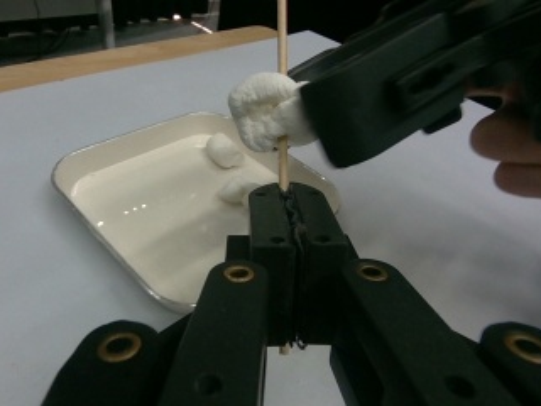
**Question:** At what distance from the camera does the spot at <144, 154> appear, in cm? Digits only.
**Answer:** 27.8

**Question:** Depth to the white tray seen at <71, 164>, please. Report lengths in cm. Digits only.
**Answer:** 23.7

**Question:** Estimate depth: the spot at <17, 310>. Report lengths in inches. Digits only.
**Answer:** 6.8

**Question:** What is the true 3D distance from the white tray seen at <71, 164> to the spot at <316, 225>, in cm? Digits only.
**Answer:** 21.3

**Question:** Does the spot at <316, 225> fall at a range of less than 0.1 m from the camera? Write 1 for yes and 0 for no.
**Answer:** 1

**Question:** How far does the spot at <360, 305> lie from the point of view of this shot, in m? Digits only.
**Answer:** 0.064

